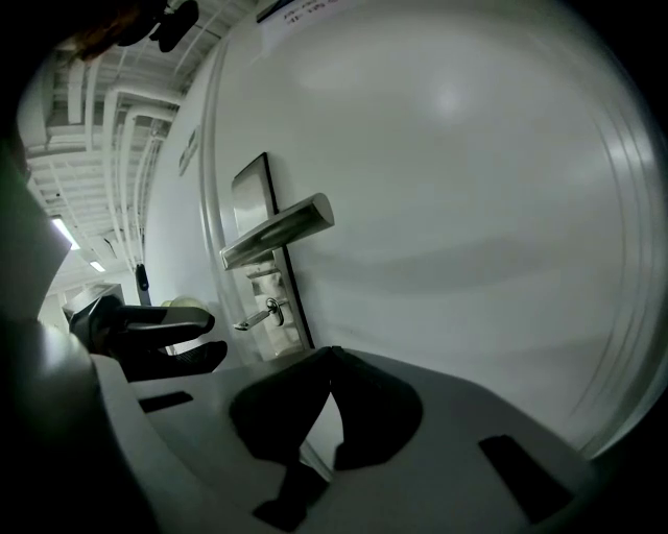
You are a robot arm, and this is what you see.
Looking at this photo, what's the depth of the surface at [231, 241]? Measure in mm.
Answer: 221 mm
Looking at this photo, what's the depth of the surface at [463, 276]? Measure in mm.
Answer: 107 mm
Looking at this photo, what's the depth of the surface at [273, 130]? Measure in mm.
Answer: 157 mm
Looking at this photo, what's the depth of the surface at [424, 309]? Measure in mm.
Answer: 125 mm
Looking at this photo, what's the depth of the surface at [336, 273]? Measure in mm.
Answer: 156 mm
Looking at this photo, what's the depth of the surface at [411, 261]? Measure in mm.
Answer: 124 mm
